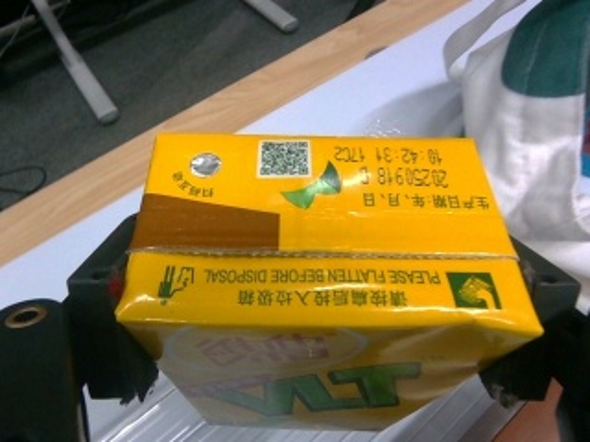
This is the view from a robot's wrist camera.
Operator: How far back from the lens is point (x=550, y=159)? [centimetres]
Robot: 21 cm
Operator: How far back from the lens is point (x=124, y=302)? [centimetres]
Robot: 6 cm
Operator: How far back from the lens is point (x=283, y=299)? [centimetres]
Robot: 7 cm
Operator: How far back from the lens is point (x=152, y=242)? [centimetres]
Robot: 7 cm
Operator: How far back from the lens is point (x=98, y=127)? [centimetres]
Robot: 127 cm
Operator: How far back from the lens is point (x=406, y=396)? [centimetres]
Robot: 10 cm
